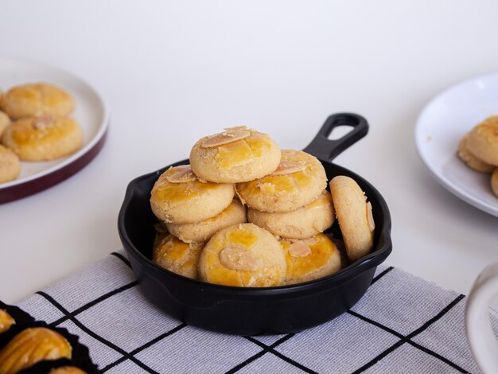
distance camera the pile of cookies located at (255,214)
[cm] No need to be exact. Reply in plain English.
From the viewpoint of this photo, the pile of cookies located at (255,214) is 55cm away.
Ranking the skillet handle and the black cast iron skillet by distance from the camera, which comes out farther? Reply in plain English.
Between the skillet handle and the black cast iron skillet, the one lying at greater depth is the skillet handle.
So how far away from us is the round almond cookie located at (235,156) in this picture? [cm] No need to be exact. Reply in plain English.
In camera coordinates, the round almond cookie located at (235,156) has a depth of 53cm.
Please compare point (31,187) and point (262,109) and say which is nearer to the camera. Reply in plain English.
Checking point (31,187) against point (262,109), the one with less depth is point (31,187).
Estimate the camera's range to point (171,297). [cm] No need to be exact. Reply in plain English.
From where the picture was taken, point (171,297) is about 53cm away.
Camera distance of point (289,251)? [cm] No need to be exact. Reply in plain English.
From the viewpoint of this photo, point (289,251) is 54cm away.
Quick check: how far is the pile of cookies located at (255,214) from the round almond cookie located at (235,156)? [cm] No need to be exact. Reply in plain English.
The actual distance between the pile of cookies located at (255,214) and the round almond cookie located at (235,156) is close to 4cm.
